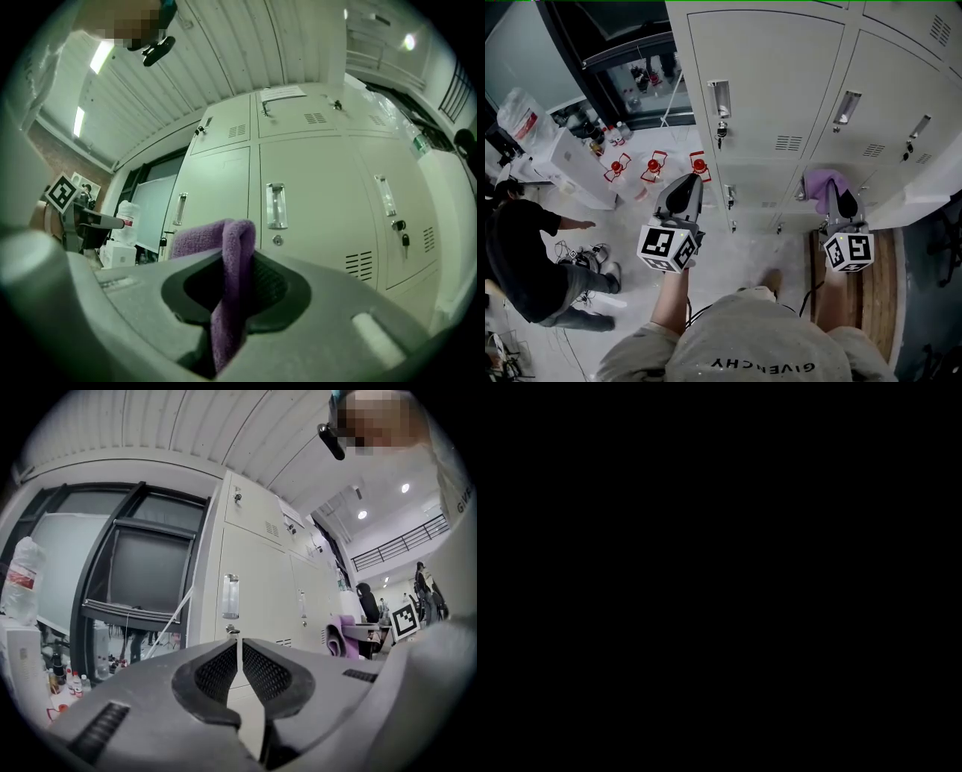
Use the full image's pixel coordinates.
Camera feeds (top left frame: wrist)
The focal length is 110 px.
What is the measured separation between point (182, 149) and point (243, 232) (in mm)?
2387

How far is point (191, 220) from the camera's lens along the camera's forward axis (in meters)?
0.309

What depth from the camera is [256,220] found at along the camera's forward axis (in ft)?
0.819

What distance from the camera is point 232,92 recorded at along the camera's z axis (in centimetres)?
133.2

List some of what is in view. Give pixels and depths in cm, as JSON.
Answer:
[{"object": "doors", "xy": [320, 201], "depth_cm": 21.8}, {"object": "cloth", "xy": [229, 254], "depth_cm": 8.0}]

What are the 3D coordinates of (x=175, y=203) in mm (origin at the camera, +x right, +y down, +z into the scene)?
(-221, 42, 359)

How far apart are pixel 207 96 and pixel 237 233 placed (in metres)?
2.051

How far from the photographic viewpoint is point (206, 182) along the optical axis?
13.76 inches

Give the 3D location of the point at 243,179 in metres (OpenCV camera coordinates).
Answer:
(0.011, -0.032, 0.307)

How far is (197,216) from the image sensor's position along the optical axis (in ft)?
1.010

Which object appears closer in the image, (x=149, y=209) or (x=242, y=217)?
(x=242, y=217)

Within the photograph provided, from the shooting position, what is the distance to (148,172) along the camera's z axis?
2481 millimetres

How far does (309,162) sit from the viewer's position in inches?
10.29

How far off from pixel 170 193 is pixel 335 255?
1967 mm

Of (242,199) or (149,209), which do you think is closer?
(242,199)

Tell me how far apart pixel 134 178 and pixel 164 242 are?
3710mm

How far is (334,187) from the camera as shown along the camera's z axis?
21.5 cm

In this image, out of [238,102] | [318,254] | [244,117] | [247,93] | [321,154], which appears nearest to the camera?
[318,254]
